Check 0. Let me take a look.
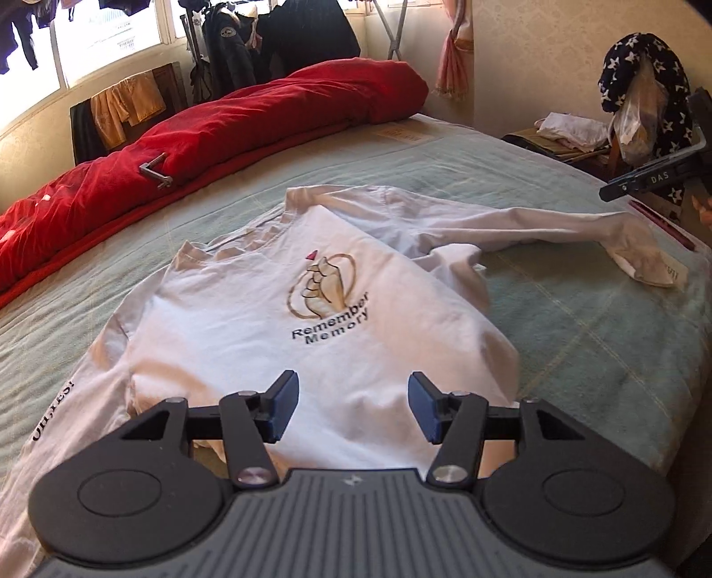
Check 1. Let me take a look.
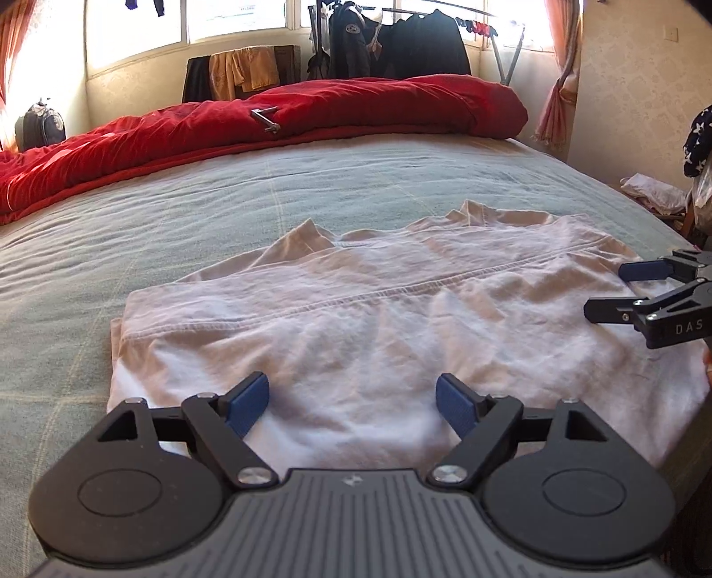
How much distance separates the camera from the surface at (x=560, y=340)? 18 cm
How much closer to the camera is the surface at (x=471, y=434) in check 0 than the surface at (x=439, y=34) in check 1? 130 cm
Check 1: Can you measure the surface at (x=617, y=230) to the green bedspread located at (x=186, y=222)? 60 cm
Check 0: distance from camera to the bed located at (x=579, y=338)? 26 cm
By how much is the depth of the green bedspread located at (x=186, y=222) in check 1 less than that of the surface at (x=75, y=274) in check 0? 9 cm
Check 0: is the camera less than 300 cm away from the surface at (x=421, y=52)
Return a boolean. true
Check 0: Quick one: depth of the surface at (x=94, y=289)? 42 cm
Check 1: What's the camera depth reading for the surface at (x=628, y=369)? 16 cm
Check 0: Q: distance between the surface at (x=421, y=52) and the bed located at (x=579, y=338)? 233 cm
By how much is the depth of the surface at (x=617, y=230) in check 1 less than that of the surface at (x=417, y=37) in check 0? 136 cm
